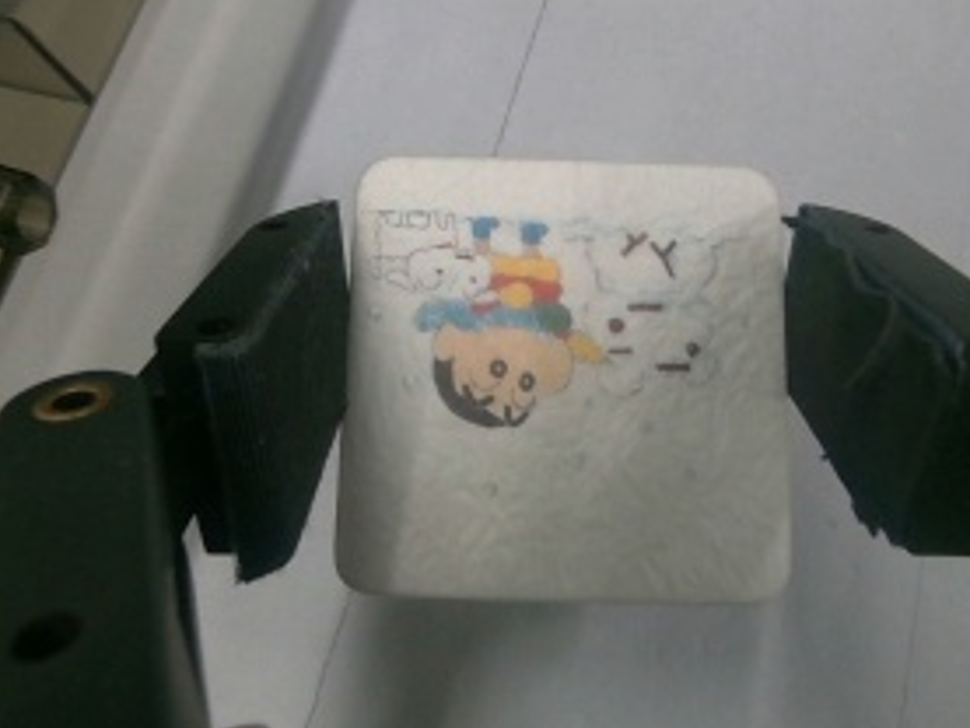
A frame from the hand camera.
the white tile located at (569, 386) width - 0.051 metres
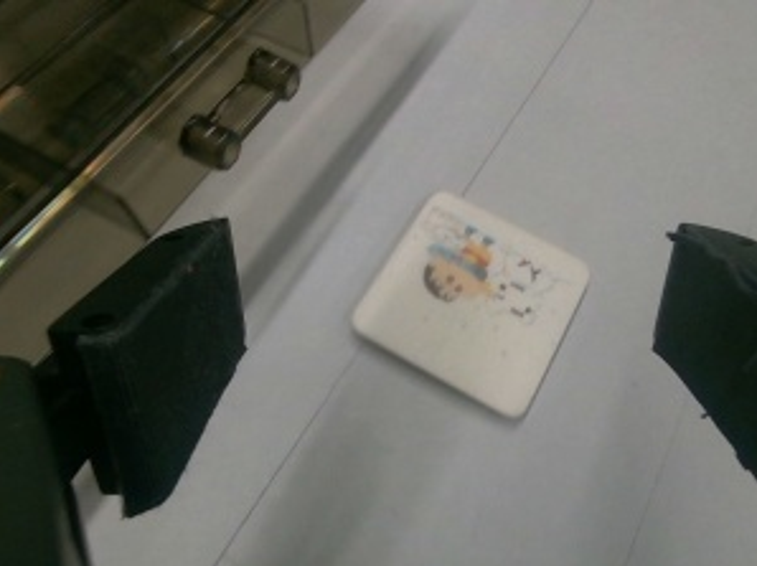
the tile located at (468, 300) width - 0.057 metres
